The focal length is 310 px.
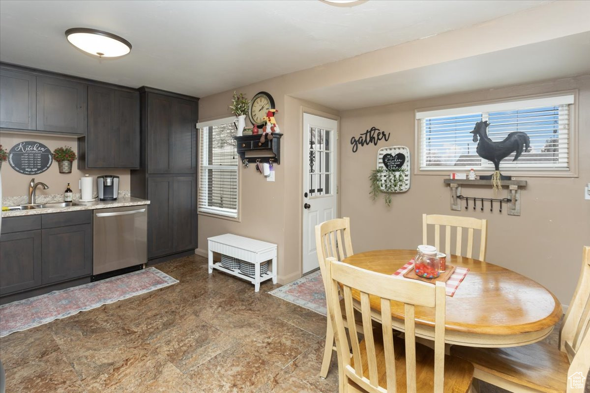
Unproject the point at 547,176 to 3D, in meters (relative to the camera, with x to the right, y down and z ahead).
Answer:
(2.44, -0.19, 2.97)

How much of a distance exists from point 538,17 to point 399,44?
0.96 meters

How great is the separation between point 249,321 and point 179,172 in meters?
2.71

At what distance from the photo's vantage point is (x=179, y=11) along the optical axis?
2.23m

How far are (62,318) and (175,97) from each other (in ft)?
10.2

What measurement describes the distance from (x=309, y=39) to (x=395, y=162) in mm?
1913

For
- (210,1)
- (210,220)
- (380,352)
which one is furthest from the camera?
(210,220)

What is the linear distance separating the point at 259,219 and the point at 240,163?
830 millimetres

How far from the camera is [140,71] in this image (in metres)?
3.53

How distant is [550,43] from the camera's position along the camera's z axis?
213cm

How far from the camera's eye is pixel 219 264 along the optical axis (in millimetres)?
4109

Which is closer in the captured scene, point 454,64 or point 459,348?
point 459,348

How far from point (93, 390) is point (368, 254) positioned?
202 centimetres

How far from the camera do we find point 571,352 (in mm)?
1490

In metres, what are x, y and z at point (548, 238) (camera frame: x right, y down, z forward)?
(2.48, 0.41, 3.00)

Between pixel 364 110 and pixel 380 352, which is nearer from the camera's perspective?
pixel 380 352

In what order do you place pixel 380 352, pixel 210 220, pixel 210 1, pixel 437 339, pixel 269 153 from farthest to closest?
pixel 210 220 > pixel 269 153 > pixel 210 1 > pixel 380 352 > pixel 437 339

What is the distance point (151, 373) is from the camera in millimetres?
2117

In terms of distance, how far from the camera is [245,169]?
4137 millimetres

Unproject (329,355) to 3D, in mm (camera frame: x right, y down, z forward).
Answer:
(229, 1066, 2057)

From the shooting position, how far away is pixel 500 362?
1506 mm

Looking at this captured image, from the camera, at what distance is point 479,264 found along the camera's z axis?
2094 mm

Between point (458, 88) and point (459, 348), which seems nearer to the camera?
point (459, 348)
